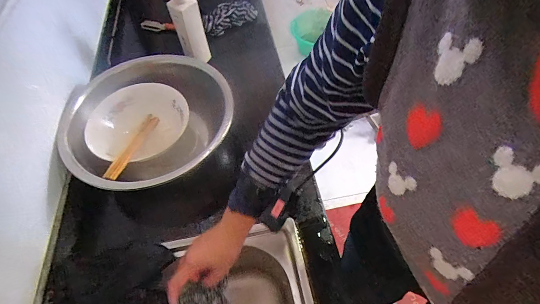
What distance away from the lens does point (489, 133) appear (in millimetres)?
167

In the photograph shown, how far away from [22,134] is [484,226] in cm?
111.5

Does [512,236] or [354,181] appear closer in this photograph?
[512,236]

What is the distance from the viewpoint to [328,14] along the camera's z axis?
2321 mm

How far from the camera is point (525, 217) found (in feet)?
0.530

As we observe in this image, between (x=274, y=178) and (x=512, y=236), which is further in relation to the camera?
(x=274, y=178)

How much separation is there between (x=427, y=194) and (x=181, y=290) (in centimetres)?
41.7

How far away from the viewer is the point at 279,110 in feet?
1.318

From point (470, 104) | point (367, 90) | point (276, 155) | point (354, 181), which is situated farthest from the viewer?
point (354, 181)

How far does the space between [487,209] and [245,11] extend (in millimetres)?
921

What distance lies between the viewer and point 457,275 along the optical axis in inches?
8.57

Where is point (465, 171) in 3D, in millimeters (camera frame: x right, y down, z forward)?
(126, 12, 184)

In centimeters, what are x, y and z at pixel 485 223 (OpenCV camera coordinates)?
(13.8, 4.6, 18.2)

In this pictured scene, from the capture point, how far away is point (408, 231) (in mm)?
245

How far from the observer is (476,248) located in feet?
0.636

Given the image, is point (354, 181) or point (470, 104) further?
point (354, 181)

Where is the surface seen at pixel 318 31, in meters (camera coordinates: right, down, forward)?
(0.382, -0.958, 2.268)

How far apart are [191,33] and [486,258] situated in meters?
0.850

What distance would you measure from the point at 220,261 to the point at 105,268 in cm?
20.8

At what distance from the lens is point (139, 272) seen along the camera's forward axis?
0.513 m

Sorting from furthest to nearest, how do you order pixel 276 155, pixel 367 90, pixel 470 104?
pixel 276 155, pixel 367 90, pixel 470 104

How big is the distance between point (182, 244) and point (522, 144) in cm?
54.3

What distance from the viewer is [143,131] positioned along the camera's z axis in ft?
2.247
